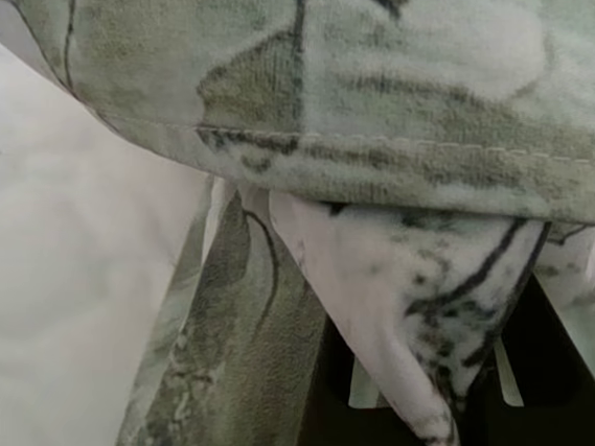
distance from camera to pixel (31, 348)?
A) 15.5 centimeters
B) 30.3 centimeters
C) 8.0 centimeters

B

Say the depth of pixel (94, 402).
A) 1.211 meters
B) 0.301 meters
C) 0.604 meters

B

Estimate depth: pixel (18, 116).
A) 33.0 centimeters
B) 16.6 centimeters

A

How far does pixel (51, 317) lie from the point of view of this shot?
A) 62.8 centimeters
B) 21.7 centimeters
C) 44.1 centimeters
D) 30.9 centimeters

D

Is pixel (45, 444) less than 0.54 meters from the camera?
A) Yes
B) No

A

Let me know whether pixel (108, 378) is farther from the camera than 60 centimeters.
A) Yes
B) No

B

